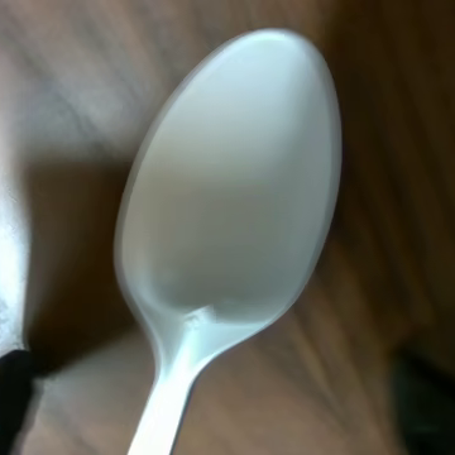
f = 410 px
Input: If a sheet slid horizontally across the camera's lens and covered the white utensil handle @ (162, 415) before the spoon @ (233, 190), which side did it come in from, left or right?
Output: Left.
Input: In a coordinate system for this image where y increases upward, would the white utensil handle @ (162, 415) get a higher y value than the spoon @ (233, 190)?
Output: No.
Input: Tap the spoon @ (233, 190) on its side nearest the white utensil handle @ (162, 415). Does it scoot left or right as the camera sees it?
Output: Right.
